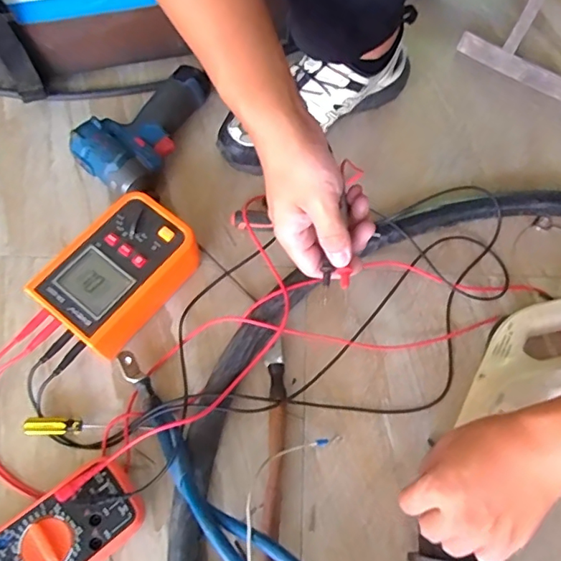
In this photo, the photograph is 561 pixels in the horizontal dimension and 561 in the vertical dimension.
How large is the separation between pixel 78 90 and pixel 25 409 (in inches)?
17.17

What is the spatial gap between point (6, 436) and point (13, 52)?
0.45m

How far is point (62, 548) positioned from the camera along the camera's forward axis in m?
0.44

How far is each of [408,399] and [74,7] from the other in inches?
23.17

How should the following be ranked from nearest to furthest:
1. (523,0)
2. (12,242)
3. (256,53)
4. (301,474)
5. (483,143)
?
(256,53) → (301,474) → (12,242) → (483,143) → (523,0)

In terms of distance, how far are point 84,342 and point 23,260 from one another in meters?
0.16

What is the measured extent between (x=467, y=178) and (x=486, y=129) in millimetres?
91

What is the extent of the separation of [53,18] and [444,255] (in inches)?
21.35

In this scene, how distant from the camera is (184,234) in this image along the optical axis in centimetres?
53.6

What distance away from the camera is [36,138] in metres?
0.66

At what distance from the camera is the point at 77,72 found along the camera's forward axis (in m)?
0.69

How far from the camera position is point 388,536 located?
480mm

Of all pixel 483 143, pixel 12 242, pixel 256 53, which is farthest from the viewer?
pixel 483 143

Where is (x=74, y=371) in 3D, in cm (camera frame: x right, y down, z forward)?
(-21.8, 9.7, 53.4)

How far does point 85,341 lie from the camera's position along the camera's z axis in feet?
1.63

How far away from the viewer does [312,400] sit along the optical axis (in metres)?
0.53

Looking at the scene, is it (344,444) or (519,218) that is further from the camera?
(519,218)

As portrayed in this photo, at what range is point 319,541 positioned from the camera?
0.48 m

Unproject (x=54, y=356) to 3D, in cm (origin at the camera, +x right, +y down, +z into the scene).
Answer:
(-22.9, 7.8, 51.2)

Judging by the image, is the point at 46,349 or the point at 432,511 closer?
the point at 432,511

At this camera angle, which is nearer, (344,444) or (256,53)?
(256,53)

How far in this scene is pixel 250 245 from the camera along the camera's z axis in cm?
60.2

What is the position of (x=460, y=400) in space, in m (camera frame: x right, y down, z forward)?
(0.191, 0.127, 0.534)
